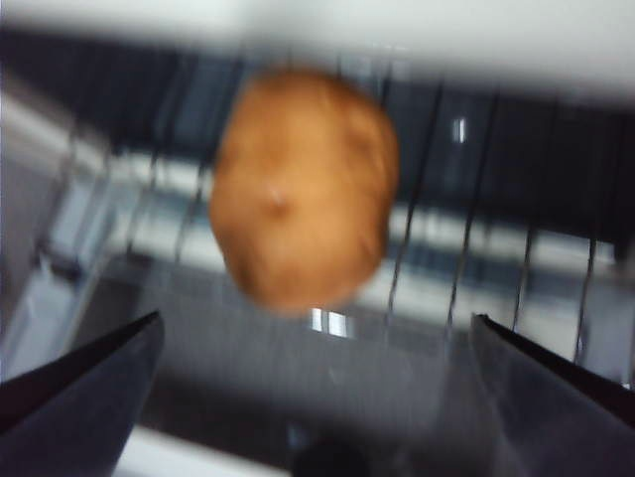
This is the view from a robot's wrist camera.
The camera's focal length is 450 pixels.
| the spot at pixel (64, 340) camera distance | 26.7 cm. |
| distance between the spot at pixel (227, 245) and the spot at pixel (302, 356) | 12.0 cm. |
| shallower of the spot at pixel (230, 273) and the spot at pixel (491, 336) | The spot at pixel (491, 336). |
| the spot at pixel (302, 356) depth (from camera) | 24.9 cm. |
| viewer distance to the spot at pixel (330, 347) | 24.7 cm. |
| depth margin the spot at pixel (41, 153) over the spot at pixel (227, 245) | 5.2 cm. |
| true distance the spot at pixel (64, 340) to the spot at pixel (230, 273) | 17.4 cm. |
